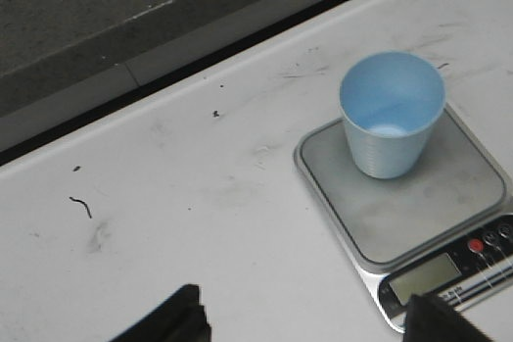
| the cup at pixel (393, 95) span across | 7.1 cm |
